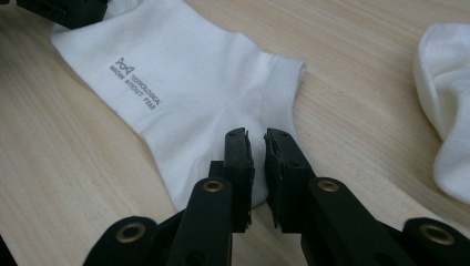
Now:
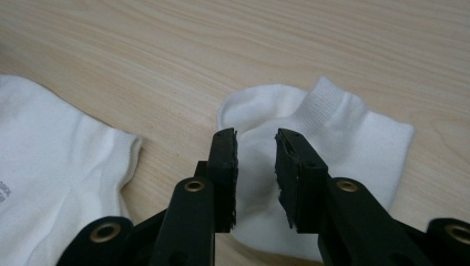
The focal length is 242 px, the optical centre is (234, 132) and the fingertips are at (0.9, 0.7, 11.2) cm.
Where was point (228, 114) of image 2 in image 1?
[430, 48]
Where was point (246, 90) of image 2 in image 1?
[447, 25]
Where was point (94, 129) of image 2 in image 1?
[250, 48]
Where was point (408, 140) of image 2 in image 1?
out of view
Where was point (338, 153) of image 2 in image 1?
out of view
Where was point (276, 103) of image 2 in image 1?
out of view
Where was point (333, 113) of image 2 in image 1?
out of view
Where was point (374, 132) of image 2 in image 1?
out of view
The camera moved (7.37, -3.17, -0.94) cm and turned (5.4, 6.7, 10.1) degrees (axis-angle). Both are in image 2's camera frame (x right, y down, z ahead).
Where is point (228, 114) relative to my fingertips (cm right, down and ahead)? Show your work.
In image 1: (430, 48)
Lens distortion: small
Corrected for the turn = (430, 48) rotated by (-5.4, -6.7, -10.1) degrees = (369, 51)
Shift in x = 369 - 228 = 141 px
Pixels from centre = 369 - 234 = 135 px
Depth = (focal length * move right - pixels from centre * move ahead) / shift = (242 * 7.37 - 135 * (-0.94)) / 141 = (1783.54 - (-126.9)) / 141 = 1910.44 / 141 = 13.5 cm
Right of the camera = (x - centre x) * depth / focal length = (228 - 234) * 13.5 / 242 = -0.3 cm
Down from the camera = (y - centre y) * depth / focal length = (114 - 132) * 13.5 / 242 = -1.0 cm
From the fingertips = (right, down, depth) - fingertips = (-0.3, -1.0, 13.5) - (0.9, 0.7, 11.2) = (-1.2, -1.7, 2.3) cm
Would closing now pinch that exact spot? no
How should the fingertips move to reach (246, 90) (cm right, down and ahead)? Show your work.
In image 1: (447, 25)
Lens distortion: small
Corrected for the turn = (447, 25) rotated by (-5.4, -6.7, -10.1) degrees = (378, 30)
Shift in x = 378 - 246 = 132 px
Pixels from centre = 378 - 234 = 144 px
Depth = (focal length * move right - pixels from centre * move ahead) / shift = (242 * 7.37 - 144 * (-0.94)) / 132 = (1783.54 - (-135.36)) / 132 = 1918.9 / 132 = 14.5 cm
Right of the camera = (x - centre x) * depth / focal length = (246 - 234) * 14.5 / 242 = 0.7 cm
Down from the camera = (y - centre y) * depth / focal length = (90 - 132) * 14.5 / 242 = -2.5 cm
From the fingertips = (right, down, depth) - fingertips = (0.7, -2.5, 14.5) - (0.9, 0.7, 11.2) = (-0.2, -3.2, 3.3) cm
Would closing now pinch that exact spot? no
